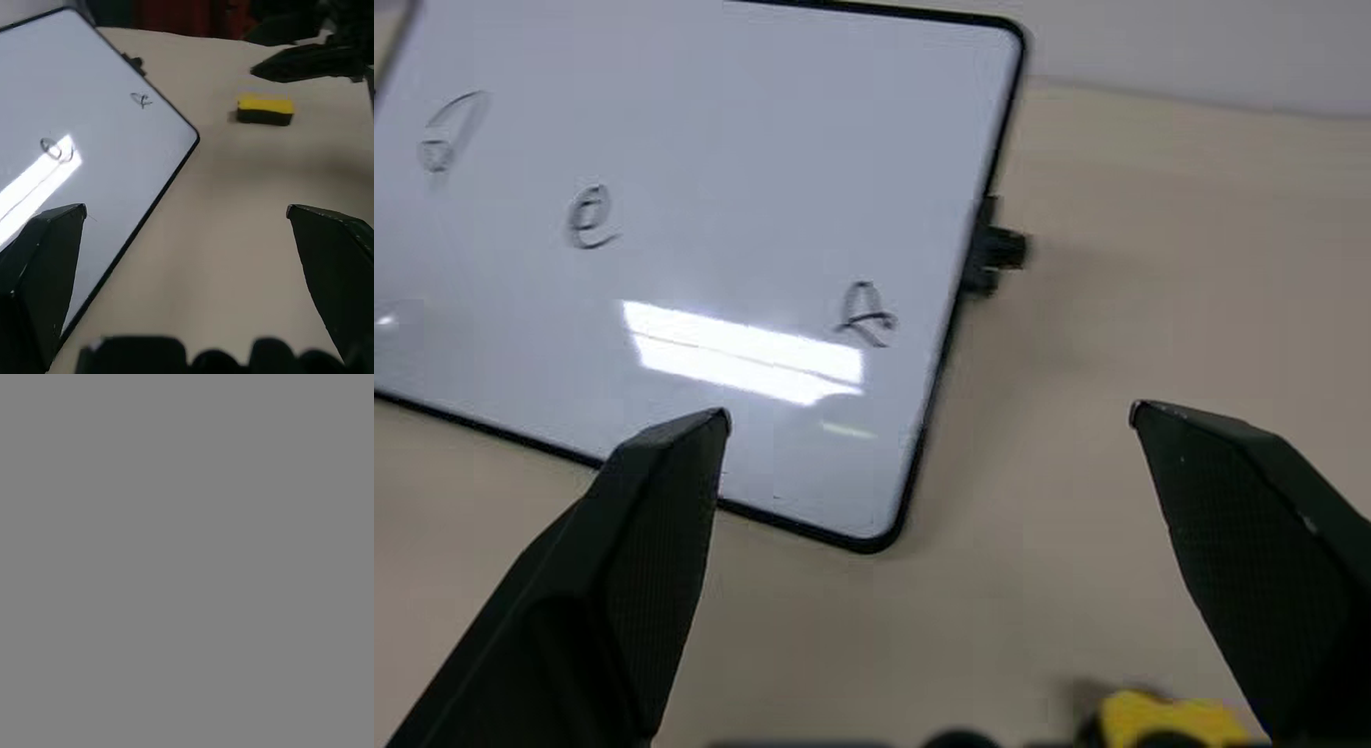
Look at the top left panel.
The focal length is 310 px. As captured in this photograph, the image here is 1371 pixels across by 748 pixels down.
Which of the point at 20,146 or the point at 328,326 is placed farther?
the point at 20,146

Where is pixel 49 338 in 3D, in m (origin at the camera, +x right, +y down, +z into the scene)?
(-0.032, 0.035, 0.068)

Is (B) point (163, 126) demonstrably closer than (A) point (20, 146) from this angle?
No

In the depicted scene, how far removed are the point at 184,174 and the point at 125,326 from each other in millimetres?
181

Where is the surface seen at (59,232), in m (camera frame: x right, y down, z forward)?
(-0.033, 0.011, 0.076)

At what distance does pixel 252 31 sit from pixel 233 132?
0.15m

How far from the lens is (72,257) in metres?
0.09

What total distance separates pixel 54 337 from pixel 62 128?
238 mm

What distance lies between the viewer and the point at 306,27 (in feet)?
0.91

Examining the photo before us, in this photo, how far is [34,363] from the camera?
2.55 inches

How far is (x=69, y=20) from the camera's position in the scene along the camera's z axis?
304 millimetres

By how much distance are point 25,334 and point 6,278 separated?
0.01 metres

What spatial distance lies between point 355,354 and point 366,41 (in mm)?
266

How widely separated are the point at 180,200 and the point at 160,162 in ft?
0.17

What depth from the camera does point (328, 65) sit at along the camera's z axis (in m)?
0.27

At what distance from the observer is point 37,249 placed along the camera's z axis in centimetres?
6.4

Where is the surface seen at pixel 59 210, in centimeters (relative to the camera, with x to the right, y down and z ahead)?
(-3.8, 0.7, 9.0)

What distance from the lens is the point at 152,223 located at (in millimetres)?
304

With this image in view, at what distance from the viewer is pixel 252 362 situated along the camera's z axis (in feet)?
0.18

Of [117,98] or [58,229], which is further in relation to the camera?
[117,98]

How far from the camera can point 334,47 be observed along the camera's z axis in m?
0.26

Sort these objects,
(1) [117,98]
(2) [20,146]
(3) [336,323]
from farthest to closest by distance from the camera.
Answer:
1. (1) [117,98]
2. (2) [20,146]
3. (3) [336,323]

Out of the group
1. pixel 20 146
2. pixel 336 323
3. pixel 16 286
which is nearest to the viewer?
pixel 16 286
